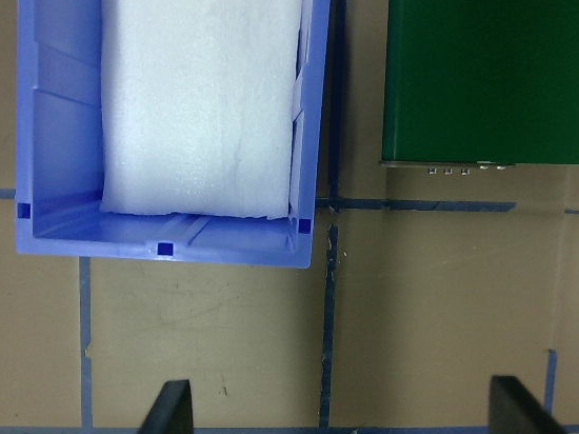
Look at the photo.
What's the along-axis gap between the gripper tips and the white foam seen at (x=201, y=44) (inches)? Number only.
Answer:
11.2
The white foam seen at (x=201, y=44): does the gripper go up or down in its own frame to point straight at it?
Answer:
up
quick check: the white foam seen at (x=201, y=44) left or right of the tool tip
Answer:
left
